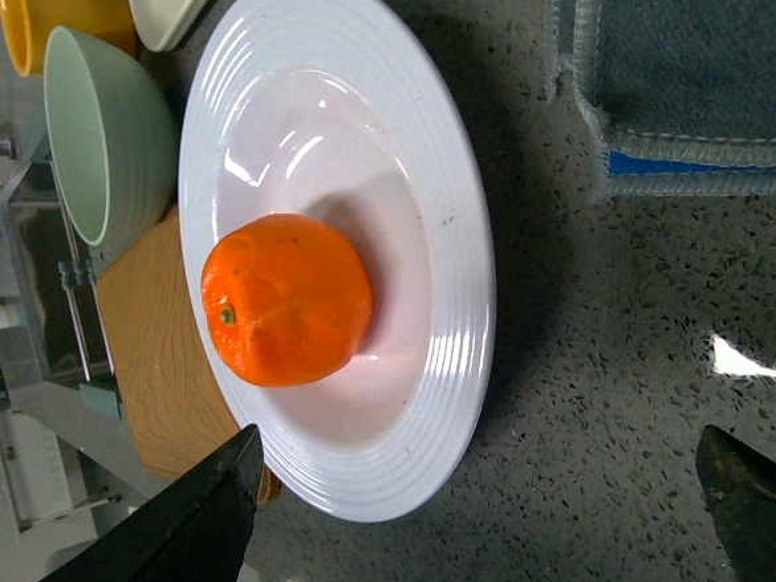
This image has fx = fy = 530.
Left or right of the gripper: the plate @ [323, 116]? Left.
In this picture, how far from the camera is the plate @ [323, 116]? 22.6 cm.
Would the jaws have to travel up or down in the wrist-cam image to be aimed directly at the plate @ [323, 116]? Up.
